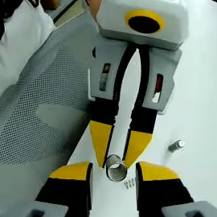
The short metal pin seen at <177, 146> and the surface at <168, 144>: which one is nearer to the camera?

The short metal pin seen at <177, 146>.

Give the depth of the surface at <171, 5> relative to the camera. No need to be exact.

8 cm.

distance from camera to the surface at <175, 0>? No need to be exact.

8 cm.

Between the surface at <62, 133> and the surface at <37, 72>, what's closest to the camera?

The surface at <37, 72>.

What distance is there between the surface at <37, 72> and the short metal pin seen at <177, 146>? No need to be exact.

28 cm.

